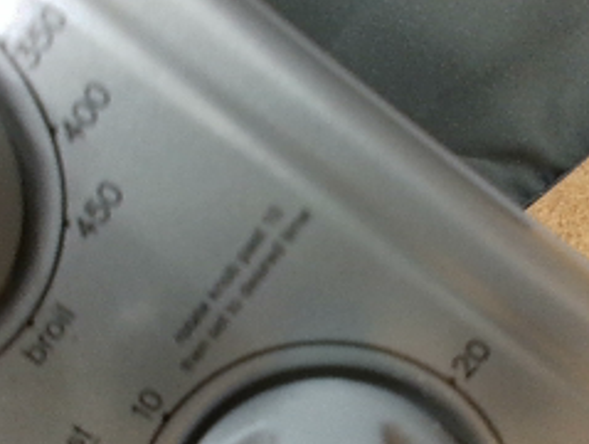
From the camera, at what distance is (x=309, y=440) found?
7.2 cm

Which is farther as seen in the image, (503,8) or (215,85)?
(503,8)

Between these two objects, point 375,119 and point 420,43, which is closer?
point 375,119

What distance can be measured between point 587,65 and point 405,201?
0.28 meters

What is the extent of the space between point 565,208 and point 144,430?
0.872ft

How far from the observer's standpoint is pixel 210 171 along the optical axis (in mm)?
76

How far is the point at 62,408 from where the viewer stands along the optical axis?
8.2 centimetres

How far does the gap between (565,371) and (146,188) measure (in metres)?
0.05

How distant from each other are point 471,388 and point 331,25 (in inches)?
10.94

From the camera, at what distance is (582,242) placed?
288mm

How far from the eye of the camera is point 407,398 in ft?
0.27

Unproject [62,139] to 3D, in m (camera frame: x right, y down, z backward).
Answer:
(-0.023, -0.008, -0.076)

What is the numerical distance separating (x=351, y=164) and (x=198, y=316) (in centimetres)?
2.3

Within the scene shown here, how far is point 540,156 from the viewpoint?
1.117ft

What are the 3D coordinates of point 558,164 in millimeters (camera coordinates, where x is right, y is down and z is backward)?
(119, -26, -340)

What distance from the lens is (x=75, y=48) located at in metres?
0.07

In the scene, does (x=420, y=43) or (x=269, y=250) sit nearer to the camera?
(x=269, y=250)

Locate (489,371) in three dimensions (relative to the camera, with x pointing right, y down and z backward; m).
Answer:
(0.021, 0.016, -0.081)

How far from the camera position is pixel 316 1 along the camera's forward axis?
13.20 inches

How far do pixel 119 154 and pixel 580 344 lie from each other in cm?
5.2

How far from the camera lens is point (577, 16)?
31.6 cm
